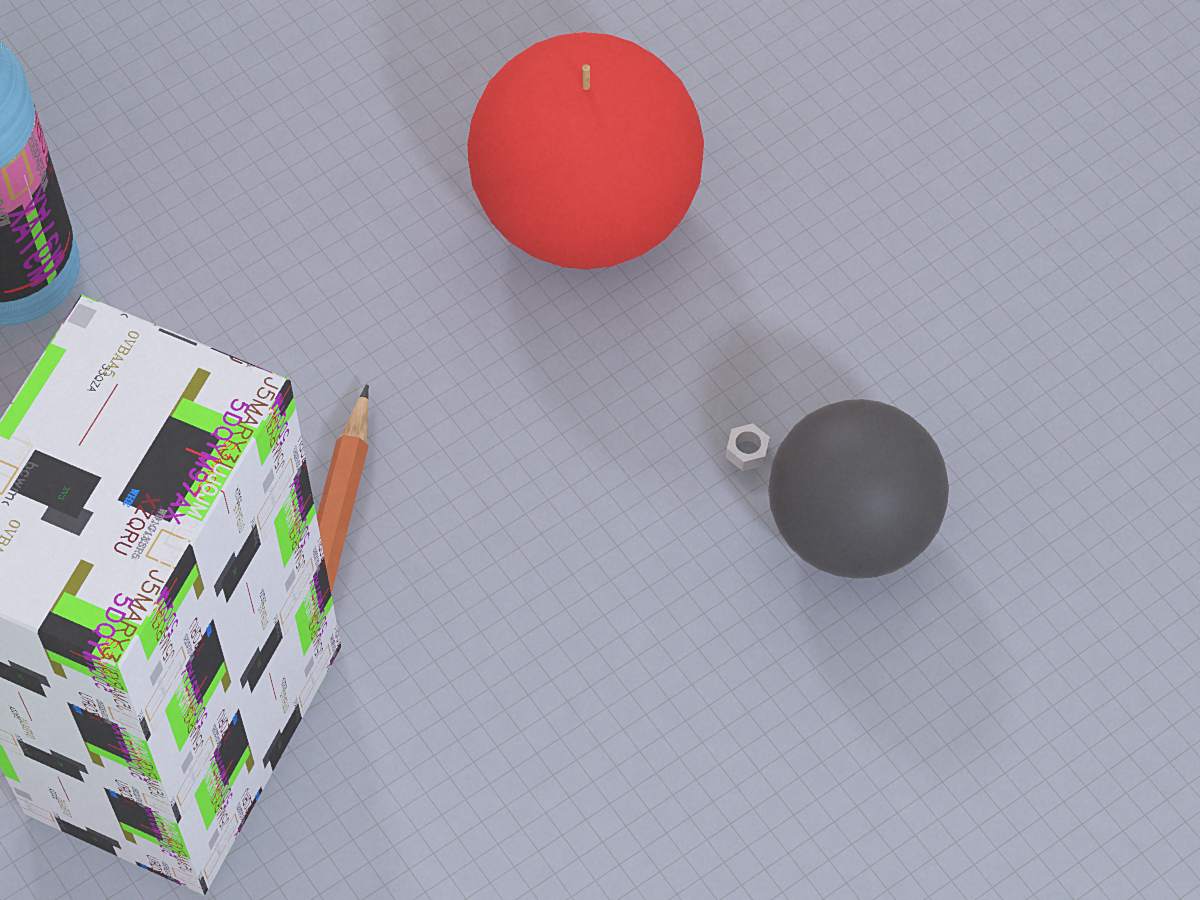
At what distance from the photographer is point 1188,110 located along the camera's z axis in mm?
948

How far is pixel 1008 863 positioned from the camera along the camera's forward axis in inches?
32.03

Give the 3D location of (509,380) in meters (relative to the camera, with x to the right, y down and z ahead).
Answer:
(-0.030, -0.023, 0.893)

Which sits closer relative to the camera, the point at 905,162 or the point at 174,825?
the point at 174,825

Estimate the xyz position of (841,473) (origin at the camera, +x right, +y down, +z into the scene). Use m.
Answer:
(0.074, 0.007, 0.816)

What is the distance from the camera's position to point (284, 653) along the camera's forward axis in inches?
31.01

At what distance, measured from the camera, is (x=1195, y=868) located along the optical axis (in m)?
0.813

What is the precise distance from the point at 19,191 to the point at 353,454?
13.5 centimetres

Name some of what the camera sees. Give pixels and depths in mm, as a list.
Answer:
- box [154, 591]: 666 mm
- ball [858, 489]: 814 mm

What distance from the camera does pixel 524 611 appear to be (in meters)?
0.853

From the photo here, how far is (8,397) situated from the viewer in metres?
0.889

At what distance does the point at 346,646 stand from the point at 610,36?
0.220 metres

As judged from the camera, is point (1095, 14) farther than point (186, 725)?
Yes

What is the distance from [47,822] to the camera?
81.4 cm

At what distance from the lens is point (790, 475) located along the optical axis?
0.826 meters

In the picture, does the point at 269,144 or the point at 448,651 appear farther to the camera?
the point at 269,144

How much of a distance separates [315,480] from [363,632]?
0.189 feet

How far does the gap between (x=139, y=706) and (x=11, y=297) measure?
0.249 meters
